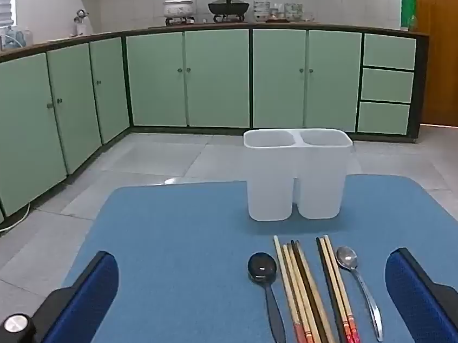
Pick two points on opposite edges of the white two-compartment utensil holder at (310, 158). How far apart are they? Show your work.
Actual size: about 14.2 cm
Opposite edges: (245, 175), (346, 172)
Size in pixels = sqrt((346 - 245)^2 + (175 - 172)^2) = 101 px
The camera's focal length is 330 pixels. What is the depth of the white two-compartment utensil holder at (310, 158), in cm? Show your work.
Depth = focal length * actual size / size in pixels = 330 * 14.2 / 101 = 46.4 cm
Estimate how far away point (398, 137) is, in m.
2.145
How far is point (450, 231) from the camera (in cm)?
44.1
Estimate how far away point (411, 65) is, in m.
1.936
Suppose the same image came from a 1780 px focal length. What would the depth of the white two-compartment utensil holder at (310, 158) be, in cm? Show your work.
Depth = focal length * actual size / size in pixels = 1780 * 14.2 / 101 = 250.3 cm
